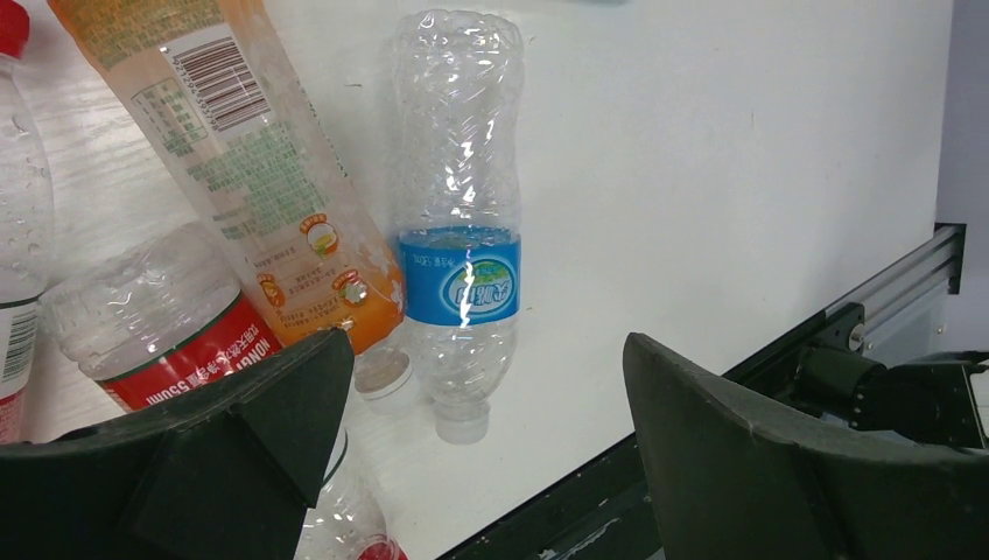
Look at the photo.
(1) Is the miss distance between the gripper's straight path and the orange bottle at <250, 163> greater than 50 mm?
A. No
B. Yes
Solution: B
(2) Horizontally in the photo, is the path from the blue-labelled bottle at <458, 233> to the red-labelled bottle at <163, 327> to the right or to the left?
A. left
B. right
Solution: A
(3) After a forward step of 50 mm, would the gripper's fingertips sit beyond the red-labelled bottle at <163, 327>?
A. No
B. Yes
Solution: B
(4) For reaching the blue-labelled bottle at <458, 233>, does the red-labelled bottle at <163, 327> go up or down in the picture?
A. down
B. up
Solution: B
